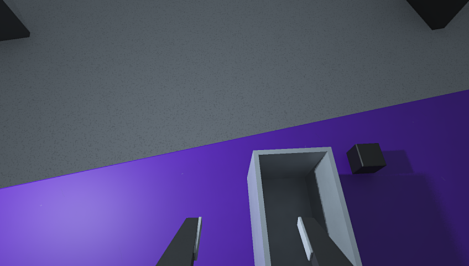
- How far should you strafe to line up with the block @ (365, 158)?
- 14.7 centimeters to the right
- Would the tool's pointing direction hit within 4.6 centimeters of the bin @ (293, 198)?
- nope
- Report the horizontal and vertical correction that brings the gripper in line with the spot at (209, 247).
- 3.5 centimeters to the left; 12.7 centimeters down
